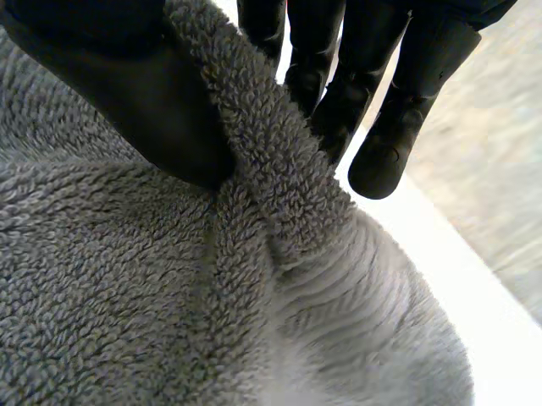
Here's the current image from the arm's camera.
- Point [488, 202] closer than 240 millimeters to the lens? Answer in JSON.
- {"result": false}
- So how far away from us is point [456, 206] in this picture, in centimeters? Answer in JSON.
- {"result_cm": 51.3}
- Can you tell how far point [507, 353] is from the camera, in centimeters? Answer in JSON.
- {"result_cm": 29.9}
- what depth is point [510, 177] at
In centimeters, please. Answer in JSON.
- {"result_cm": 46.3}
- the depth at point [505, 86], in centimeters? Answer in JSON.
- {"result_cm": 48.7}
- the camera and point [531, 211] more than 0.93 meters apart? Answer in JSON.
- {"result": false}
